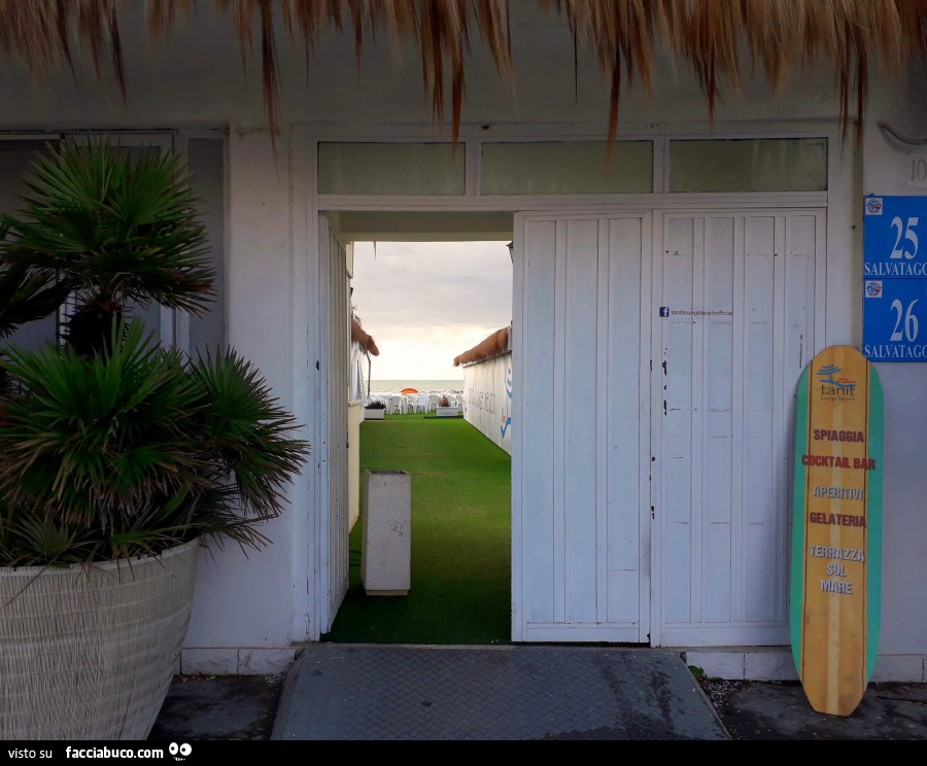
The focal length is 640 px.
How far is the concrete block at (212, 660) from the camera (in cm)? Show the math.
Opposite edges: (179, 662), (237, 662)
Real size ≈ 30.9 cm
Apparent size = 237 - 179 = 58 px
Depth = focal length · real size / apparent size = 640 · 30.9 / 58 = 341.0 cm
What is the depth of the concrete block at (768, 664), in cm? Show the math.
Opposite edges: (745, 670), (797, 670)
Real size ≈ 27.9 cm
Apparent size = 797 - 745 = 52 px
Depth = focal length · real size / apparent size = 640 · 27.9 / 52 = 343.4 cm
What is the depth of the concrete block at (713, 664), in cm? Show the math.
Opposite edges: (685, 661), (744, 661)
Real size ≈ 31.5 cm
Apparent size = 744 - 685 = 59 px
Depth = focal length · real size / apparent size = 640 · 31.5 / 59 = 341.7 cm
